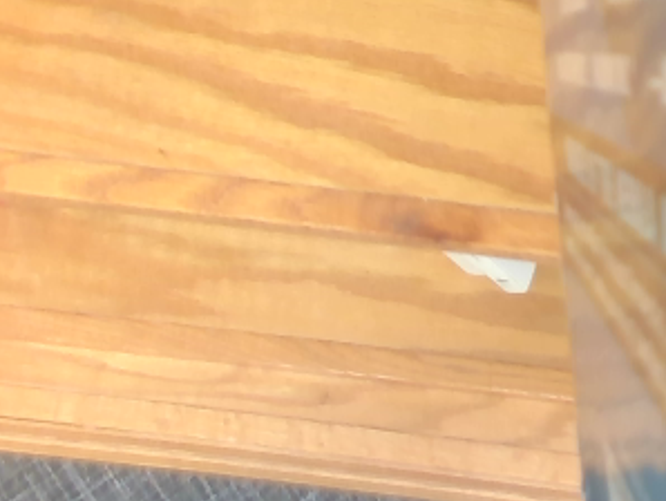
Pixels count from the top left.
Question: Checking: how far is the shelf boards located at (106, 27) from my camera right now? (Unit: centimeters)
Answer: From the lens, the shelf boards located at (106, 27) is about 55.3 centimetres away.

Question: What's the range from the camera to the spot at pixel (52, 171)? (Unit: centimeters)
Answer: The spot at pixel (52, 171) appears at a camera distance of 54.3 centimetres.

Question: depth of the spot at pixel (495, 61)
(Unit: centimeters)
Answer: In camera coordinates, the spot at pixel (495, 61) has a depth of 54.5 centimetres.

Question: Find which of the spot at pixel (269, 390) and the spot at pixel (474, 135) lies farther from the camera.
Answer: Of the spot at pixel (269, 390) and the spot at pixel (474, 135), the one sitting further away is the spot at pixel (269, 390).

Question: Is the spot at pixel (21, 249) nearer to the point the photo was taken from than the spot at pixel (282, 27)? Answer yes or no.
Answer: no

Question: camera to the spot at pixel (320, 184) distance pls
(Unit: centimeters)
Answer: Relative to the camera, the spot at pixel (320, 184) sits at a depth of 54.1 centimetres.

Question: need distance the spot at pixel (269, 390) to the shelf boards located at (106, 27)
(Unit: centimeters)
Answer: The actual distance between the spot at pixel (269, 390) and the shelf boards located at (106, 27) is close to 40.4 centimetres.

